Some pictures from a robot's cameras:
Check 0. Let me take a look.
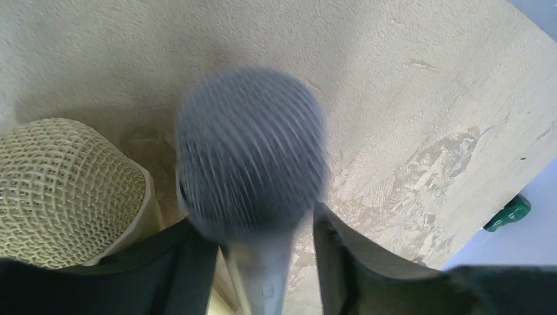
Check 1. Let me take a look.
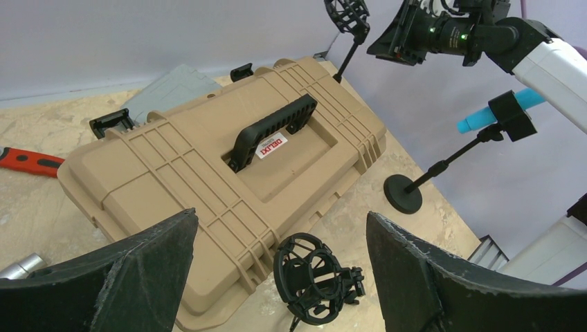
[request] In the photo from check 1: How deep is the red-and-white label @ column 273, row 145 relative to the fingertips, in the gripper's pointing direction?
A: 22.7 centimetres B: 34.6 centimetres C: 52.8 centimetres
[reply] A: 22.7 centimetres
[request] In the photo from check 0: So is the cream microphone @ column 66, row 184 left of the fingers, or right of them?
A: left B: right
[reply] A: left
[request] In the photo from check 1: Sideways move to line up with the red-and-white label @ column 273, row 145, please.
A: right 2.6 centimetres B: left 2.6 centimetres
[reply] B: left 2.6 centimetres
